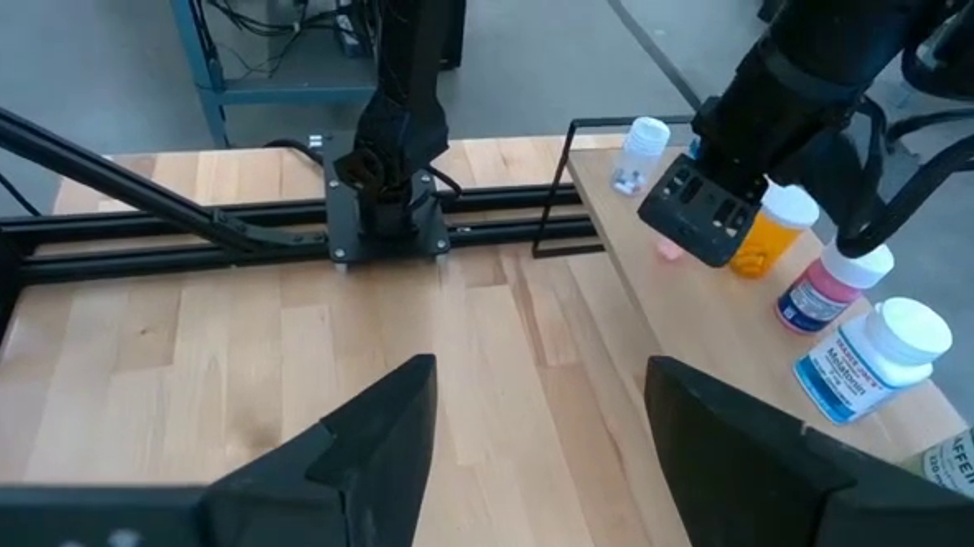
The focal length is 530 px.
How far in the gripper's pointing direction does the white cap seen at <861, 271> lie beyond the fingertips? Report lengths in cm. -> roughly 23 centimetres
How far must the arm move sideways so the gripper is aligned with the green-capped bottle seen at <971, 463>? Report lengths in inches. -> 10 inches to the right
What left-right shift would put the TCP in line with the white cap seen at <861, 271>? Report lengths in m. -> 0.23 metres to the right
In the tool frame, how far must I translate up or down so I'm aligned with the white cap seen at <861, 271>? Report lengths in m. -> 0.05 metres down
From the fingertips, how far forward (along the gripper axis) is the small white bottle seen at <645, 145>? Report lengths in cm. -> roughly 36 centimetres
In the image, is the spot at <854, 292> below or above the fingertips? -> above
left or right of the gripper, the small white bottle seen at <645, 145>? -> right
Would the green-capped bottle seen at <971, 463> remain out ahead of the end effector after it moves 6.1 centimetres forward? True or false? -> true
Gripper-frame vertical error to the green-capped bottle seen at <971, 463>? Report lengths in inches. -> 5 inches down
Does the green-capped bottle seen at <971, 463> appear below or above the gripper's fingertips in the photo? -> below
